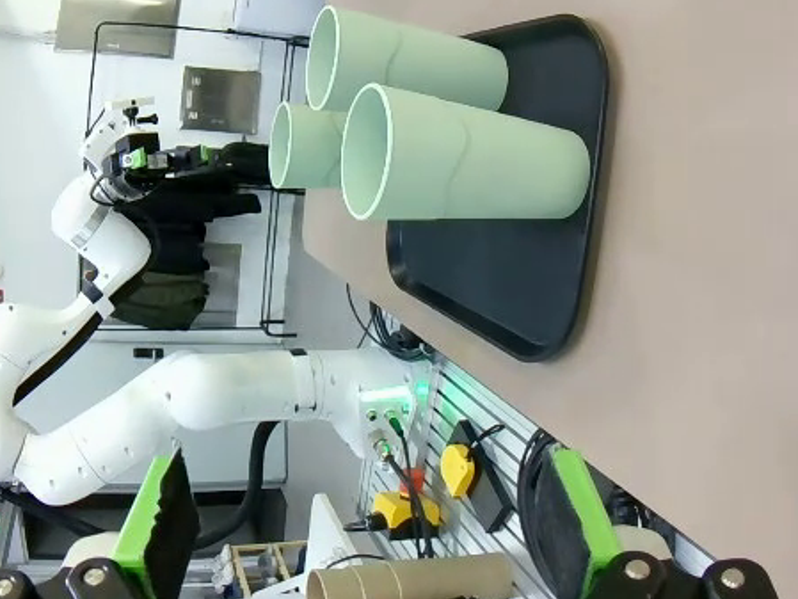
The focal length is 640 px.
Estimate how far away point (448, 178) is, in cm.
38.3
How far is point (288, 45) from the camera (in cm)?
418.7
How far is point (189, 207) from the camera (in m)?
3.931
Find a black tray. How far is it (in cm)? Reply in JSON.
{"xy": [502, 276], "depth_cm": 53.5}
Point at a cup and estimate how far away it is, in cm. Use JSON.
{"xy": [359, 48], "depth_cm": 46.4}
